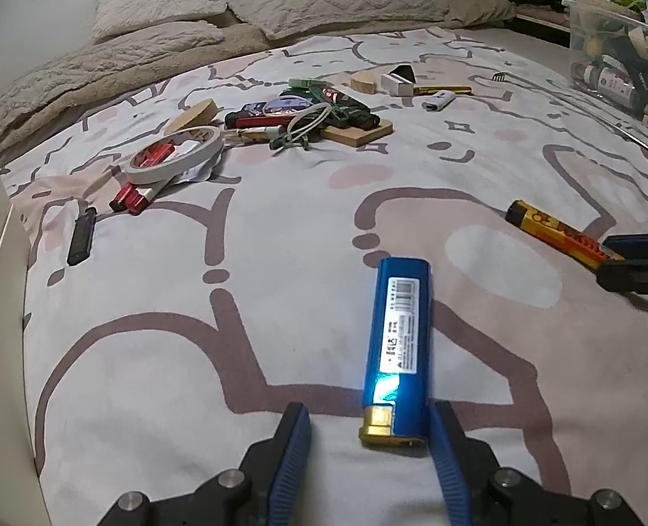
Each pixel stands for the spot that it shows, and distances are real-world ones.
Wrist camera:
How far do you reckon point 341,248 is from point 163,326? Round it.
about 10 centimetres
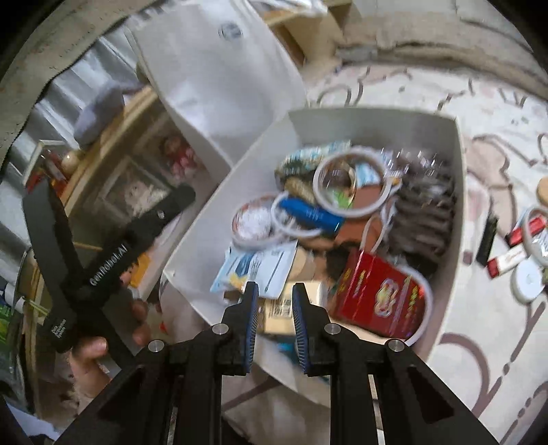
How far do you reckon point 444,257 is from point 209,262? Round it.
about 26 centimetres
